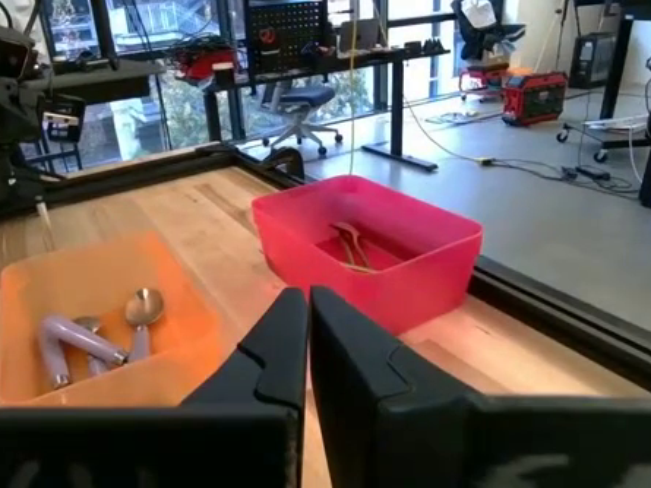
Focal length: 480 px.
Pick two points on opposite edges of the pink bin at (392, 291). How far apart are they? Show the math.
Physical size: about 20.8 cm
Edge pixels: (253, 207), (465, 290)
Size in the image = sqrt((465 - 253)^2 + (290 - 207)^2) = 228 px
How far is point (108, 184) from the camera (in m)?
0.74
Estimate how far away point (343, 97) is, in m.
3.93
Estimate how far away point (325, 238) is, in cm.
51.6
